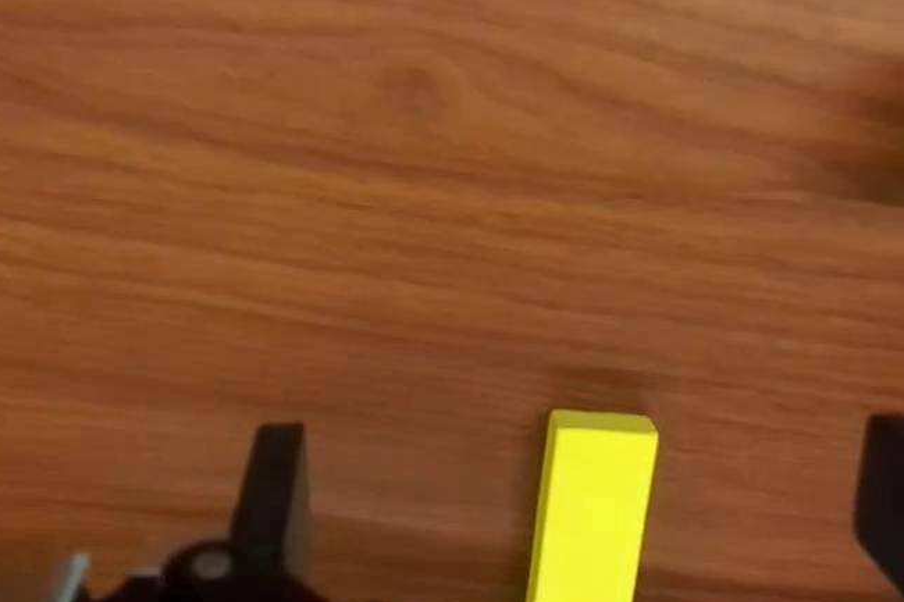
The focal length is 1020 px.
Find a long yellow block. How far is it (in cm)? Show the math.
Position in the image: (602, 444)
Edges: (534, 547), (639, 562)
Span in the image = √((639 - 534)² + (562 - 547)²) = 106 px
Physical span ≈ 3.1 cm
Depth = focal length · physical span / span in the image = 1020 · 3.1 / 106 = 29.8 cm
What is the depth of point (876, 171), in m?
0.28
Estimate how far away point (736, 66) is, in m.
0.27
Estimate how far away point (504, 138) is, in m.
0.28
